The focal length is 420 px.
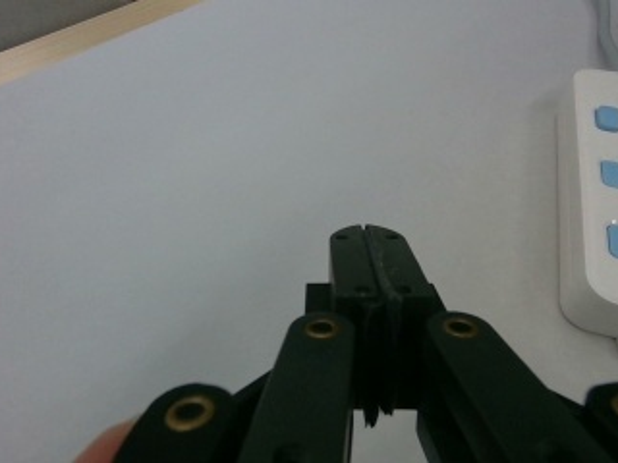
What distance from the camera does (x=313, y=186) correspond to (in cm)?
24.7

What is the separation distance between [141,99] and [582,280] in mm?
298

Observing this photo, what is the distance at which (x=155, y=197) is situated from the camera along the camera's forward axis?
25.0cm

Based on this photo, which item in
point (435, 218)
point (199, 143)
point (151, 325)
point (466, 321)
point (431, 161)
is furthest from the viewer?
point (199, 143)

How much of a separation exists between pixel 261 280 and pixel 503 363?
0.159 m

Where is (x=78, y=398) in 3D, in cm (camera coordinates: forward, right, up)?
(18.2, -9.8, -7.1)

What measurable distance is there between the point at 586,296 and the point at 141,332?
197 mm

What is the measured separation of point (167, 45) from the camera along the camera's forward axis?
0.352 meters

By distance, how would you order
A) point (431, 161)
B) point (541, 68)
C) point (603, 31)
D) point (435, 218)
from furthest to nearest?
1. point (603, 31)
2. point (541, 68)
3. point (431, 161)
4. point (435, 218)

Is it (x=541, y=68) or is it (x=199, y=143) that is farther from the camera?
(x=541, y=68)

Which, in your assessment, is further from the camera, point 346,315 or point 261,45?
point 261,45

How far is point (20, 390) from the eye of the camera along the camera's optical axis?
0.186 m

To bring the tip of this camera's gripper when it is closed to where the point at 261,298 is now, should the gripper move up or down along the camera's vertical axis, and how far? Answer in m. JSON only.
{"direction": "down", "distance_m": 0.025}

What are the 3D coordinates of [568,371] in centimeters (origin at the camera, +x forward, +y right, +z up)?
(17.2, 11.1, -6.0)

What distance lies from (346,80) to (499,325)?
20.4 centimetres

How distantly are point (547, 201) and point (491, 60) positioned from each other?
140 mm

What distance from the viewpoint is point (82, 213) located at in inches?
9.69

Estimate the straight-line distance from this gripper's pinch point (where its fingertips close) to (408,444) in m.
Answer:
0.093

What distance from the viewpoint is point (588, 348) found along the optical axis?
177 mm

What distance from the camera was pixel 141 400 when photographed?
0.590 ft

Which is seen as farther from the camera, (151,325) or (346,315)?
(151,325)

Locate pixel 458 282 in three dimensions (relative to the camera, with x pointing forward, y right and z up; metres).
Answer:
(0.201, 0.073, -0.025)

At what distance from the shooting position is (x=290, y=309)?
0.656ft

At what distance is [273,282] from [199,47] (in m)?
0.235

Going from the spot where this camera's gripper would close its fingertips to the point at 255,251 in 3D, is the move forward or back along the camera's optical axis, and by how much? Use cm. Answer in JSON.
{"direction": "forward", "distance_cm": 10.9}

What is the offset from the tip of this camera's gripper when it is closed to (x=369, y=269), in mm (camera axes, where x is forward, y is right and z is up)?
(-26, -3, 0)

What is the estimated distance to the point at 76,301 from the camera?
21.1 centimetres
